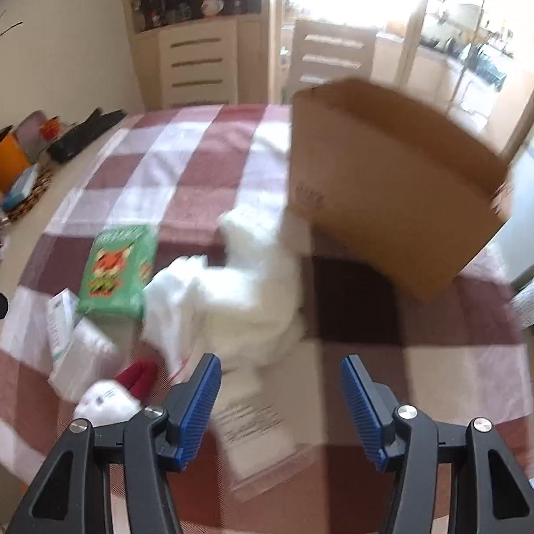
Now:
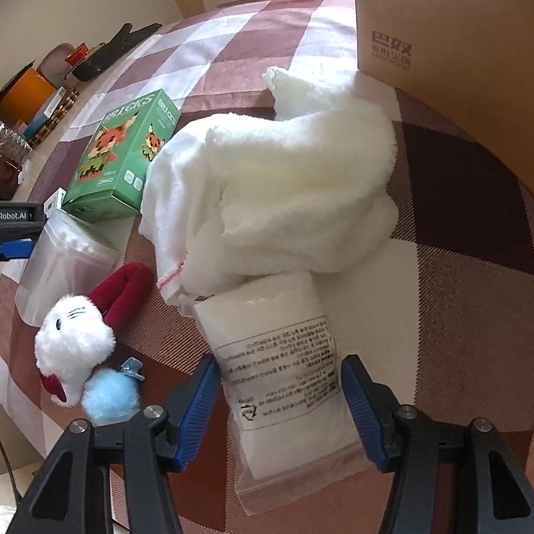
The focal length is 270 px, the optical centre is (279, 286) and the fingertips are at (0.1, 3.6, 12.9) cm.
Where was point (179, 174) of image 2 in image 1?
[176, 309]
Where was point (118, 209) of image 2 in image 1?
[123, 319]
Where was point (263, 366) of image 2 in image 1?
[237, 415]
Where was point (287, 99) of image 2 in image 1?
[235, 245]
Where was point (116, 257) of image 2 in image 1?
[123, 352]
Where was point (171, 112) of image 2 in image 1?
[154, 244]
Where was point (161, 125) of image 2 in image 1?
[149, 255]
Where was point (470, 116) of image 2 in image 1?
[360, 241]
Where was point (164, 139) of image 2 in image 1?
[150, 266]
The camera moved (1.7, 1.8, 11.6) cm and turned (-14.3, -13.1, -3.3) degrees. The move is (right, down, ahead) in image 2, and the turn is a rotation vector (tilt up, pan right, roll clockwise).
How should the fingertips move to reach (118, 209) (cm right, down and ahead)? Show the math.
Match in image 1: (123, 319)
Lens distortion: significant, but it mostly cancels in the depth
With the camera's turn undone = (123, 319) rotated by (14.3, 13.1, 3.3) degrees = (197, 245)
Shift in x = 197 − 118 = 79 px
Pixels from centre = 197 − 279 = -82 px
Depth = (focal length × move right − pixels from centre × move ahead) / shift = (270 × 1.7 − (-82) × 11.6) / 79 = (459 − (-951.2)) / 79 = 1410.2 / 79 = 17.9 cm
Right of the camera ≈ -12.8 cm
Down from the camera ≈ -6.1 cm
From the fingertips = (right, down, depth) − fingertips = (-12.8, -6.1, 17.9) − (0.1, 3.6, 12.9) = (-12.9, -9.7, 5.0) cm
If I closed now, would that point be between the fingertips? no
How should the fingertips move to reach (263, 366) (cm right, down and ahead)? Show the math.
Match in image 1: (237, 415)
Lens distortion: too large to triangulate
Depth ≈ 11.0 cm
Right of the camera = (x − centre x) × depth / focal length = (263 − 279) × 11.0 / 270 = -0.7 cm
Down from the camera = (y − centre y) × depth / focal length = (366 − 286) × 11.0 / 270 = 3.3 cm
From the fingertips = (right, down, depth) − fingertips = (-0.7, 3.3, 11.0) − (0.1, 3.6, 12.9) = (-0.8, -0.3, -1.9) cm
If I closed now, would that point be between the fingertips? yes
